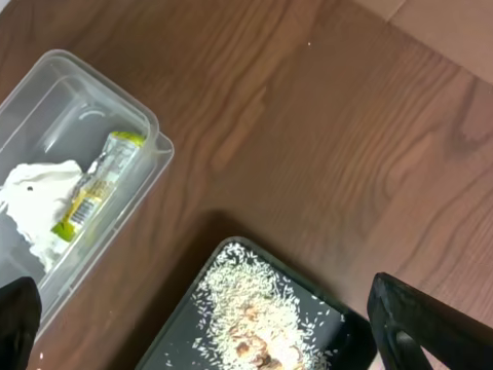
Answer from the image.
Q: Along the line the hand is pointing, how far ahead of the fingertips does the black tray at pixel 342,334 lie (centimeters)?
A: ~19.0 centimeters
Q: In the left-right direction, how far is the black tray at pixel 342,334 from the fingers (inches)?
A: right 6.2 inches
